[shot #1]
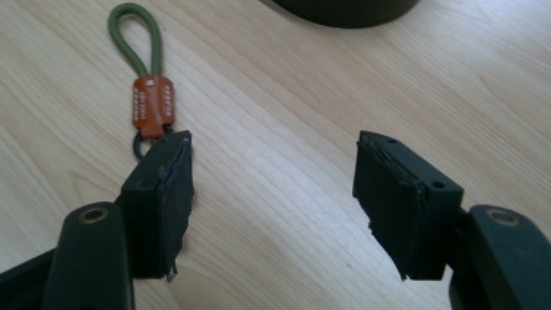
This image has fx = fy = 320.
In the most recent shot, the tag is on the left.
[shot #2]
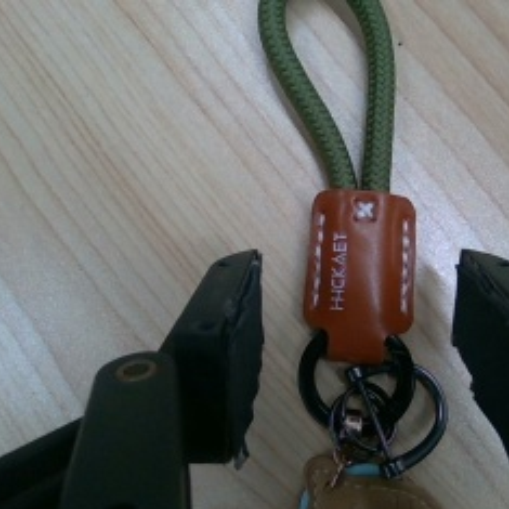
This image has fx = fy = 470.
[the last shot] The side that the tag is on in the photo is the right.
